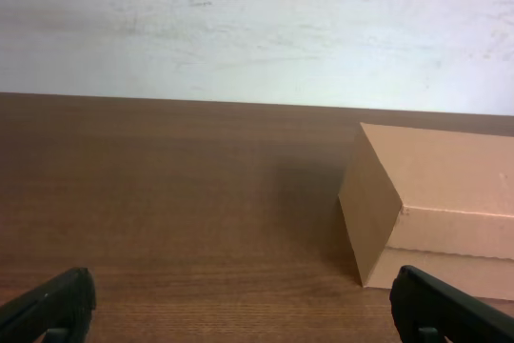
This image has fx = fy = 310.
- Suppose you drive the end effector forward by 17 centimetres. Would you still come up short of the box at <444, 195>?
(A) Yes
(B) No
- B
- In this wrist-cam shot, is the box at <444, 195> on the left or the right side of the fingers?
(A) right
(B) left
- A
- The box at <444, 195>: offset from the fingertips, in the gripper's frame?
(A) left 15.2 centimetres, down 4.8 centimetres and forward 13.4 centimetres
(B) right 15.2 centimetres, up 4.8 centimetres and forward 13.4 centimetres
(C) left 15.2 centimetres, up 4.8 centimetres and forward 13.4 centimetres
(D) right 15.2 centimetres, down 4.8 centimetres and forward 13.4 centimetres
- D
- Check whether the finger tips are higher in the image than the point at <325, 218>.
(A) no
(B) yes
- A
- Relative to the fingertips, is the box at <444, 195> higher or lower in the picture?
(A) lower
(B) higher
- B
